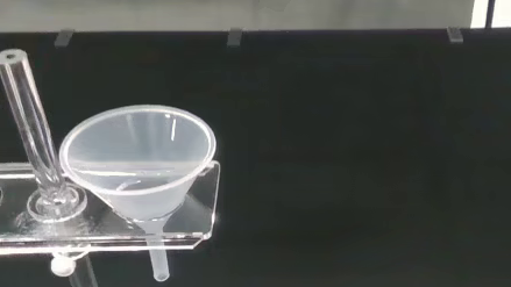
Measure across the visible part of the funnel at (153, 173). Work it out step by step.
Actual span ≈ 7.5 cm
Endpoints: (113, 209), (208, 127)
Span in the image = sqrt((208 - 113)^2 + (209 - 127)^2) = 125 px
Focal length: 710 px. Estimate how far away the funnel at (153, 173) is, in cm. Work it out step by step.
Depth = focal length * actual span / span in the image = 710 * 7.5 / 125 = 42.6 cm
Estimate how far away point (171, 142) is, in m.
0.459
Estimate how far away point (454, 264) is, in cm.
66.5
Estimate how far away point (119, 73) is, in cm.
91.2
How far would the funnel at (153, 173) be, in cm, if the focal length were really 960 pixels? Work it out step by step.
Depth = focal length * actual span / span in the image = 960 * 7.5 / 125 = 57.6 cm
